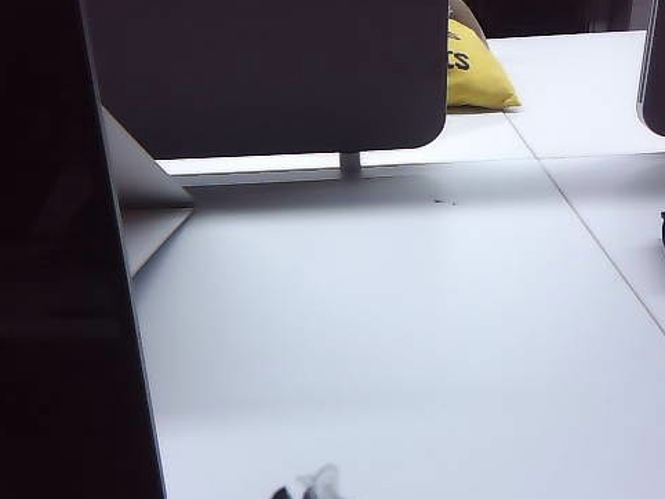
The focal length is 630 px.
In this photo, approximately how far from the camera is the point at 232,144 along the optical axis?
2.206 ft

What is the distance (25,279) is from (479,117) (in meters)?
0.703

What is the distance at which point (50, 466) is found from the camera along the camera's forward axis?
26.4 cm

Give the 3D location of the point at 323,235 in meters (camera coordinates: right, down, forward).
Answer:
(-0.008, -0.013, 0.548)

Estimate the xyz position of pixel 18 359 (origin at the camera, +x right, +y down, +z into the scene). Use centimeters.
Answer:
(-12.0, 4.2, 24.6)

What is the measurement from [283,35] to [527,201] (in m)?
0.285

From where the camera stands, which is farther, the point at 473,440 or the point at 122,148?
the point at 122,148

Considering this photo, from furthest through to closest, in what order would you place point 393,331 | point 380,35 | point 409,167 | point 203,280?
point 409,167 → point 380,35 → point 203,280 → point 393,331

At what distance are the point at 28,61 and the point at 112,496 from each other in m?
0.178

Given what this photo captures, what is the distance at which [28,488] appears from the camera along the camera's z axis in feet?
0.876

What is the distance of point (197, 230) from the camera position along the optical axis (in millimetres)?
574

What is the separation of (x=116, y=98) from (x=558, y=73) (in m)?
0.719

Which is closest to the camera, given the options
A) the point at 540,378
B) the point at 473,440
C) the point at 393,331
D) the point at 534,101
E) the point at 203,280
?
the point at 473,440

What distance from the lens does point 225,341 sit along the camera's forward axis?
415mm

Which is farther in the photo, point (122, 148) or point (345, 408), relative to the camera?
point (122, 148)

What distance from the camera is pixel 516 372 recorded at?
0.365 metres

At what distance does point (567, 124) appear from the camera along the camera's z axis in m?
0.782

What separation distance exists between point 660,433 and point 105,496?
26.6 cm

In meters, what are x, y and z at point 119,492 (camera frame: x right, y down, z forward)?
(-0.090, 0.103, 0.271)

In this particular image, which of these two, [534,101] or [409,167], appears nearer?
[409,167]

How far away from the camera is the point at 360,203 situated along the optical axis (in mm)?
605

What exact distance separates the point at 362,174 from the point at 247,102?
141mm

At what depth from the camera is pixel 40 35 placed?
20.8cm
